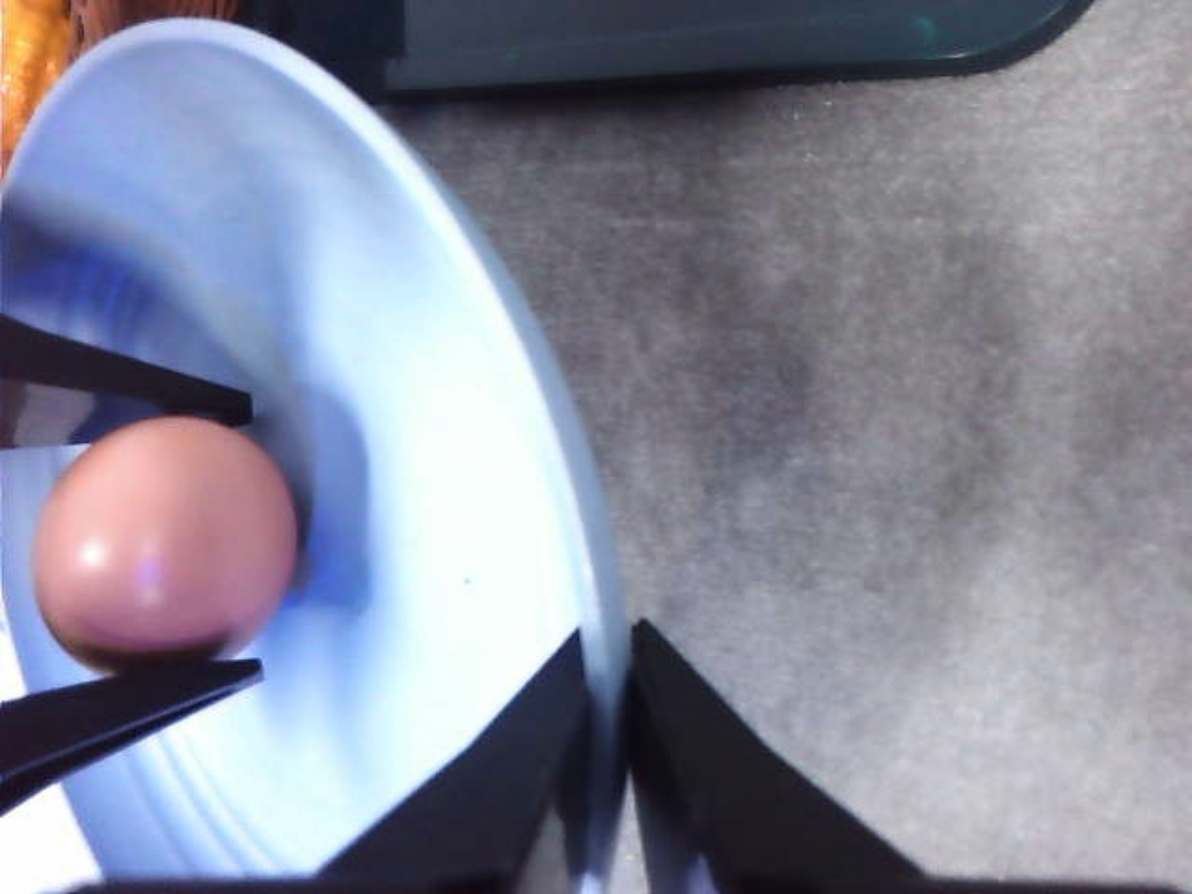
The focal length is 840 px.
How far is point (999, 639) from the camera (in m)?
0.163
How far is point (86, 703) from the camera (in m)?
0.140
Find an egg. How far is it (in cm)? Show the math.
Position in the image: (168, 529)
Edges: (148, 421), (179, 658)
Apparent size = √((179 - 148)² + (658 - 421)²) = 239 px
Physical size ≈ 4.5 cm
Depth = focal length × physical size / apparent size = 840 × 4.5 / 239 = 15.8 cm
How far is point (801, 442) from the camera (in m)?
0.186
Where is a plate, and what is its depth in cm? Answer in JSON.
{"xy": [216, 218], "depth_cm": 16.6}
